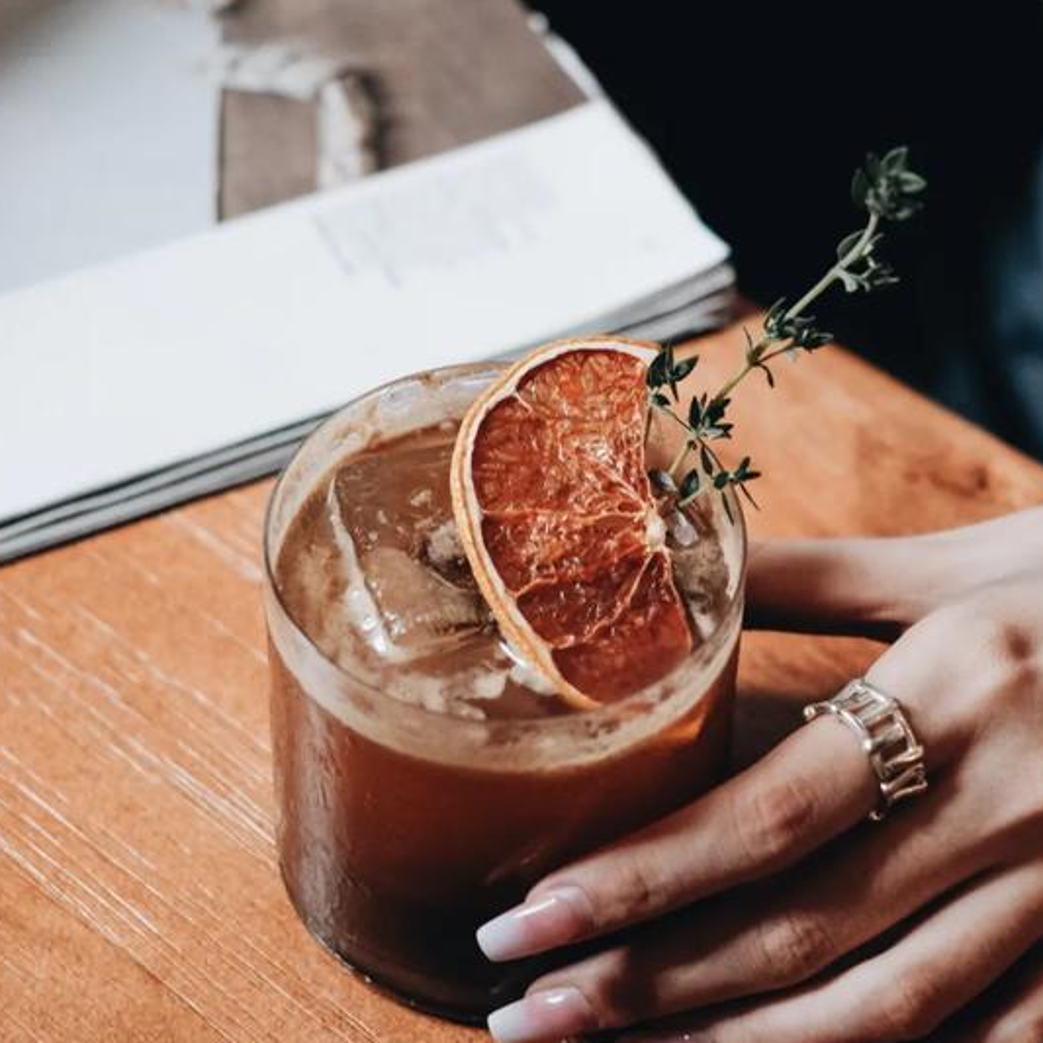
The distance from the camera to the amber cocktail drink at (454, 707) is 46.1 centimetres.
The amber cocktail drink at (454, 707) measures 8.4 centimetres across.
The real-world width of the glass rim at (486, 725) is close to 8.2 centimetres.
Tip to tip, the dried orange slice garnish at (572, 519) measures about 6.5 centimetres.
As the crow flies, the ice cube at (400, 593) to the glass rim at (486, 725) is 3.9 centimetres.
